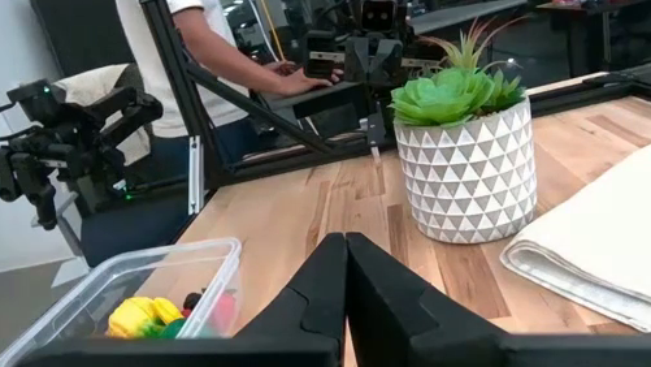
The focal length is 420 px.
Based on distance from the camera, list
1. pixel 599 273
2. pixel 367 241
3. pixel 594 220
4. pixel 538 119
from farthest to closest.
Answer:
pixel 538 119 > pixel 594 220 > pixel 599 273 > pixel 367 241

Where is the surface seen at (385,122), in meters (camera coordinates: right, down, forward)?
(0.105, -0.107, 0.754)

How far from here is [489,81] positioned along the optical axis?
387 mm

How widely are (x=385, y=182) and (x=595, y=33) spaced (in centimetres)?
256.8

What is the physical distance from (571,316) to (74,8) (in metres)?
3.377

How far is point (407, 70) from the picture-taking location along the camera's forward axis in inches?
22.16

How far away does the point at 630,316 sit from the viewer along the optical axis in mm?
295

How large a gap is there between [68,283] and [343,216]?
8.575ft

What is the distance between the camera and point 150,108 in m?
0.770

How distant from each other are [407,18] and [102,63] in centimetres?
296.0

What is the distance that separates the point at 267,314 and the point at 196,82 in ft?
2.480

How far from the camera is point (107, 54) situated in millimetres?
2951

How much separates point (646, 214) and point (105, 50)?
130.67 inches

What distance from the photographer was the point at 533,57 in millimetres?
3339

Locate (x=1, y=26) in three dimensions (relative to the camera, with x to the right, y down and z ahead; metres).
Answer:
(-2.001, -0.967, 2.498)

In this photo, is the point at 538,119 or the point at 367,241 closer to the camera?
the point at 367,241

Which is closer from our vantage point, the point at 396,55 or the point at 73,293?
the point at 73,293

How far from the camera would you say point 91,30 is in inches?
112.96

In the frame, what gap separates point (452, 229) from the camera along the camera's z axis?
1.399 feet

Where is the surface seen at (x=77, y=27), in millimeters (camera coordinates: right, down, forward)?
(-1698, -1061, 2791)

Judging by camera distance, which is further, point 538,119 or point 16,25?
point 16,25

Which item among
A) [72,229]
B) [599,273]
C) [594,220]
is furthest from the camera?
[72,229]

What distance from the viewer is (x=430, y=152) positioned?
15.84 inches
